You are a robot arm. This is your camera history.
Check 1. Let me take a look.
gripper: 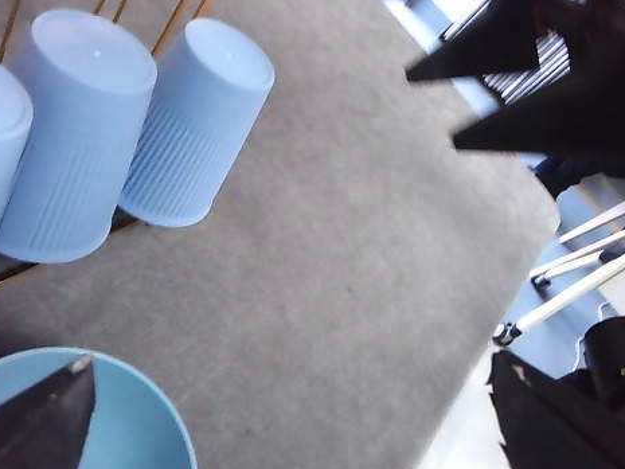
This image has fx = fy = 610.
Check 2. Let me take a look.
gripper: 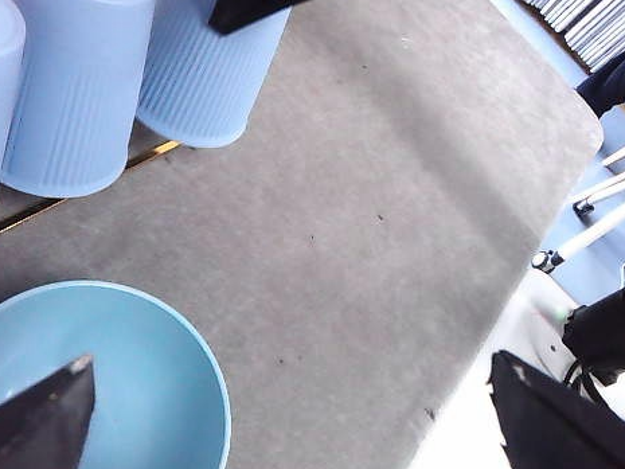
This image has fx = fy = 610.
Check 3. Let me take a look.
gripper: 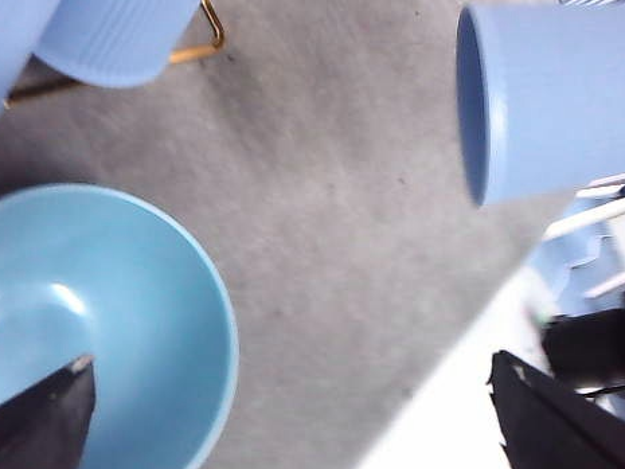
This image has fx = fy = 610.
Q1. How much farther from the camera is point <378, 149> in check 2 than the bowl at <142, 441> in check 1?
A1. 25.5 centimetres

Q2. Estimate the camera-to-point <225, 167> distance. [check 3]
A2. 35.7 centimetres

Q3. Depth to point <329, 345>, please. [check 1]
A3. 47.3 centimetres

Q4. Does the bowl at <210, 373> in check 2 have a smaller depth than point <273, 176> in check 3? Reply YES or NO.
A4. YES

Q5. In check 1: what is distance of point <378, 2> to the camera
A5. 95.9 centimetres

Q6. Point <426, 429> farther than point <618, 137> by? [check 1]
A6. 24.8 centimetres

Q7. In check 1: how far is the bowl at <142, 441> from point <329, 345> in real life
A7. 19.7 centimetres

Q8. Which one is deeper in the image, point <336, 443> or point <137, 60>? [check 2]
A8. point <336, 443>

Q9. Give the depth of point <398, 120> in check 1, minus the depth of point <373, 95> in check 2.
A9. 16.8 centimetres

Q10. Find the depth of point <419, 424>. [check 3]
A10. 40.6 centimetres

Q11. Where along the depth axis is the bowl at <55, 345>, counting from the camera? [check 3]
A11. 25.2 centimetres

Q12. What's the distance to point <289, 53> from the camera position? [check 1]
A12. 69.7 centimetres

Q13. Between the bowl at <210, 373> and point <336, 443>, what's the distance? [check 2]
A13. 11.9 centimetres

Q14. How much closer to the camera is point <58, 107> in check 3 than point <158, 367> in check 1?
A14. 7.7 centimetres

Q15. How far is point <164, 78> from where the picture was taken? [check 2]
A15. 33.0 centimetres

